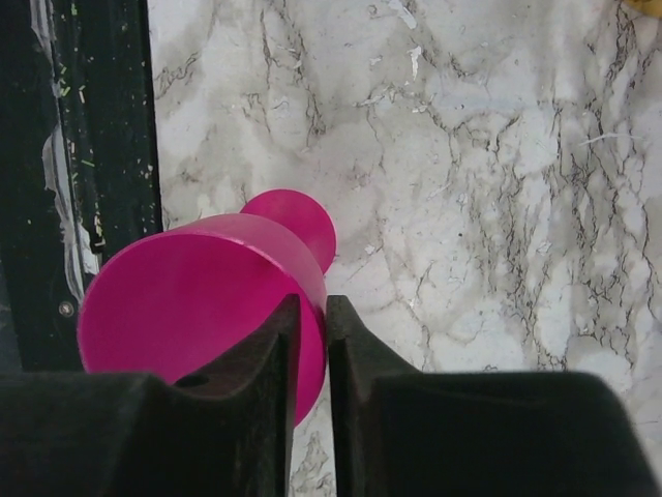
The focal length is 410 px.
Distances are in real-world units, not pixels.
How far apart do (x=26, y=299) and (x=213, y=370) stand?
317 mm

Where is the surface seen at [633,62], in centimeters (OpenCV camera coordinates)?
(19.2, -12.0, 25.8)

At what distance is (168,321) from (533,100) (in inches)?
10.11

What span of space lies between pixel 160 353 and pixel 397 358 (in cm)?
11.5

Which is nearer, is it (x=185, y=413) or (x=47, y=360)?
(x=185, y=413)

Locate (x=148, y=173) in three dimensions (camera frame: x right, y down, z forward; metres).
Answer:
(-0.132, -0.055, 0.290)

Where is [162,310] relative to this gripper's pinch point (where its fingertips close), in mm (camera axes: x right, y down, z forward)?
(-63, 6, 18)

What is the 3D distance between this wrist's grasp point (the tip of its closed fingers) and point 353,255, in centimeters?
14.9

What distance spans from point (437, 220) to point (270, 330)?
207mm

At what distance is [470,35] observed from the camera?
0.26 metres

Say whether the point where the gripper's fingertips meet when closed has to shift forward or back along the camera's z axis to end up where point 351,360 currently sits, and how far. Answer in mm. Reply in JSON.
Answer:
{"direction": "back", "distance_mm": 64}

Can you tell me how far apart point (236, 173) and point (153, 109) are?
71mm

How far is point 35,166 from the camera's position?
11.39 inches

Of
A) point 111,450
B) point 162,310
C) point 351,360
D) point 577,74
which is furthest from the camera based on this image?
point 577,74

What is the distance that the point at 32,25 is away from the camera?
0.883 feet

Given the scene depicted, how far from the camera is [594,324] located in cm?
29.9

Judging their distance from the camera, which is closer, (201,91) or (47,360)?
(201,91)

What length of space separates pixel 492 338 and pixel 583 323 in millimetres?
67

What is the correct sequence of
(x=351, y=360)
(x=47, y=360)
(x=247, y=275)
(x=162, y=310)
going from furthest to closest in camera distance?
(x=47, y=360) > (x=247, y=275) > (x=162, y=310) > (x=351, y=360)

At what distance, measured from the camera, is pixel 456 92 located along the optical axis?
0.27m

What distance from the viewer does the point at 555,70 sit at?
0.26m

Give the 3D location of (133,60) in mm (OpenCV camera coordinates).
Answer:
(-134, -128, 272)

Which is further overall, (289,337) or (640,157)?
(640,157)

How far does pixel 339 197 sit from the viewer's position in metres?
0.29

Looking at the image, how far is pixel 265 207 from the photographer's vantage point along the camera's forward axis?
285mm

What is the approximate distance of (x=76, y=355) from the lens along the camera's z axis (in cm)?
32.3

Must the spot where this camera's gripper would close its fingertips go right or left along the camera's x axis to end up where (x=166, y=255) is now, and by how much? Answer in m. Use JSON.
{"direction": "left", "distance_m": 0.061}
